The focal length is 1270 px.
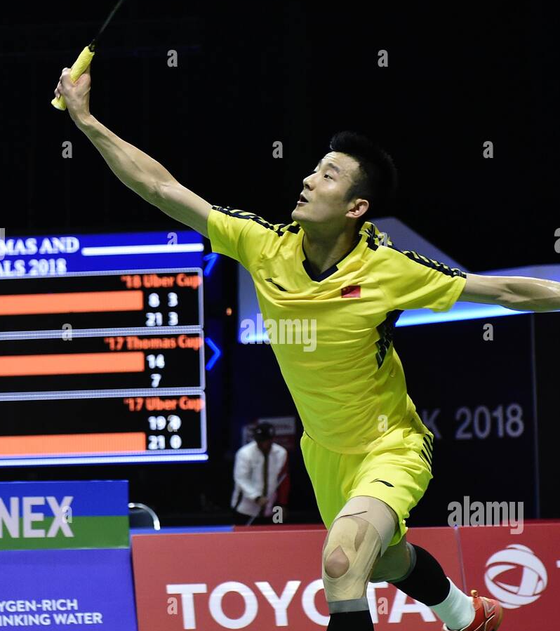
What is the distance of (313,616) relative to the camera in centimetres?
744

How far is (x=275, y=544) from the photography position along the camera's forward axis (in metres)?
7.57

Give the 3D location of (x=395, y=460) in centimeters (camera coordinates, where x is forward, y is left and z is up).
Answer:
(437, -40, -50)

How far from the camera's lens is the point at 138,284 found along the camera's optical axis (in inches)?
412

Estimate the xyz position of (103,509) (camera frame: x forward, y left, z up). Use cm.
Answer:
(765, 107, -117)

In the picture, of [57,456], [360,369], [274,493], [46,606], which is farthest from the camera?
[274,493]

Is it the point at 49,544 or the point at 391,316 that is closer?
the point at 391,316

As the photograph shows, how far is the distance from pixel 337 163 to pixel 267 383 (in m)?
12.3

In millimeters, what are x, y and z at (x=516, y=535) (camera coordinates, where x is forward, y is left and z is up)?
(7685, -1434, -1338)

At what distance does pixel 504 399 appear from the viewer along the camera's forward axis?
14.7 meters

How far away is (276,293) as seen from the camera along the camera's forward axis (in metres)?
4.42

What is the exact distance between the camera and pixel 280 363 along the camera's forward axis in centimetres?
438

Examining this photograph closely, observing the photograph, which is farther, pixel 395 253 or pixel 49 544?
pixel 49 544

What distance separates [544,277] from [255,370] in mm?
4681

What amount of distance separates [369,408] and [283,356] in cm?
35

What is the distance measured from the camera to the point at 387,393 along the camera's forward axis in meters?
4.51

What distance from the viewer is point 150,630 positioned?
742 centimetres

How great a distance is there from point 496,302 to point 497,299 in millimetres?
17

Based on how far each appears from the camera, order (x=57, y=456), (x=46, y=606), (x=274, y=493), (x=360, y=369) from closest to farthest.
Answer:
(x=360, y=369)
(x=46, y=606)
(x=57, y=456)
(x=274, y=493)

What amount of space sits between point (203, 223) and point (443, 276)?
0.88 meters

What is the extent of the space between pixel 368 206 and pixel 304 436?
907 millimetres

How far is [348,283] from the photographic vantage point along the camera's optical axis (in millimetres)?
4340

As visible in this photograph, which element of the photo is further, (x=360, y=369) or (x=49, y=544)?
(x=49, y=544)
